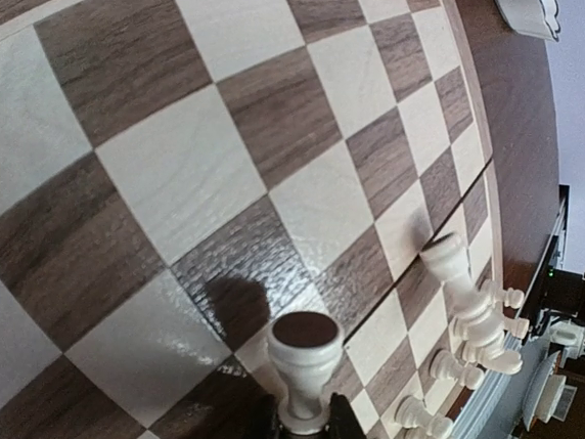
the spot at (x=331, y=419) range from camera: 8 centimetres
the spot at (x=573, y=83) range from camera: 39 centimetres
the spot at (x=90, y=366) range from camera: 6 centimetres
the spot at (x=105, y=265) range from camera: 6 centimetres
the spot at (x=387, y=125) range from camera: 11 centimetres
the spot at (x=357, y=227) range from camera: 11 centimetres
